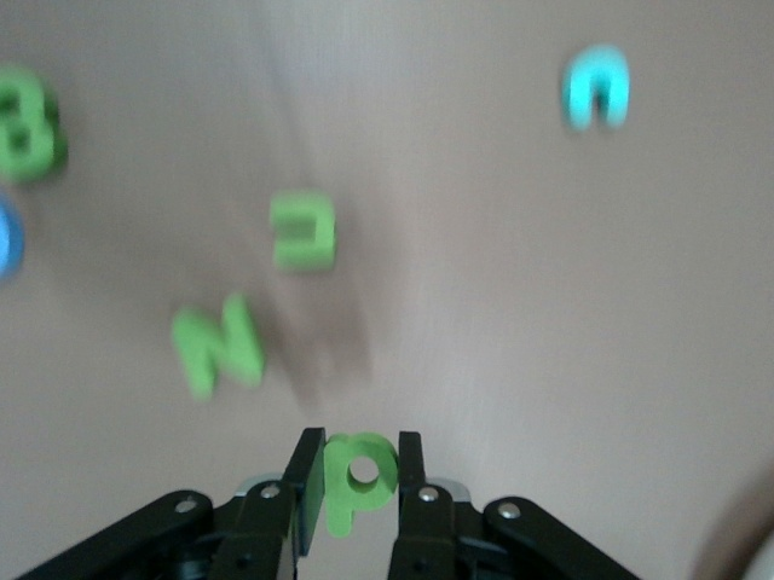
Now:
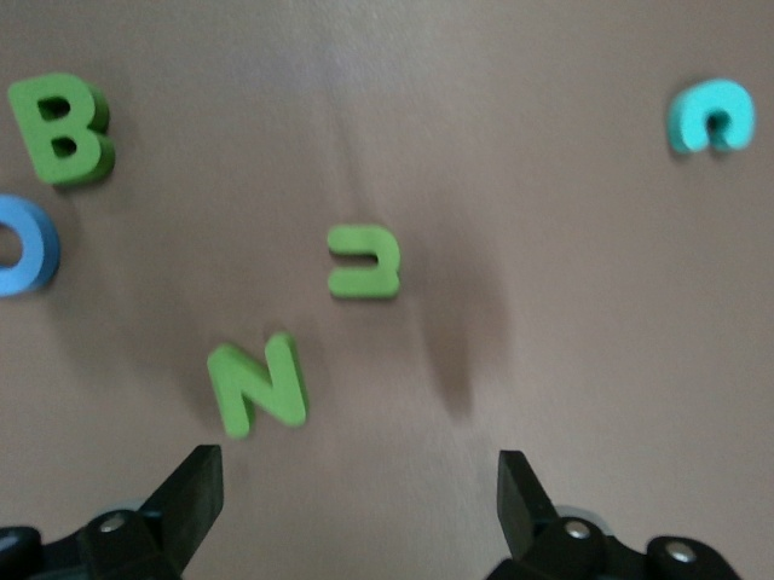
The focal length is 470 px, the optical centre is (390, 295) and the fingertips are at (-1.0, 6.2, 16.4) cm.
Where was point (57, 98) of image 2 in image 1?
[9, 99]
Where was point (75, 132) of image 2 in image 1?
[29, 129]
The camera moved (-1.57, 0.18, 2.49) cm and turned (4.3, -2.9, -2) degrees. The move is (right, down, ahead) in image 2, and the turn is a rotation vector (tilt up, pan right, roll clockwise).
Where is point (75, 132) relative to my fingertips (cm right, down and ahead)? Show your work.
Same point in image 1: (29, 129)
Lens distortion: small
With the camera's turn undone = (29, 129) rotated by (-4.3, 2.9, 2) degrees = (78, 162)
Parallax in y = 162 - 132 = 30 px
Pixels from centre = 162 - 295 = -133 px
Depth = (focal length * move down - pixels from centre * move ahead) / parallax = (470 * 0.18 - (-133) * 2.49) / 30 = (84.6 - (-331.17)) / 30 = 415.77 / 30 = 13.9 cm
Right of the camera = (x - centre x) * depth / focal length = (75 - 390) * 13.9 / 470 = -9.3 cm
Down from the camera = (y - centre y) * depth / focal length = (132 - 295) * 13.9 / 470 = -4.8 cm
From the fingertips = (right, down, depth) - fingertips = (-9.3, -4.8, 13.9) - (-1.0, 6.2, 16.4) = (-8.3, -11.0, -2.5) cm
Between the fingers? no
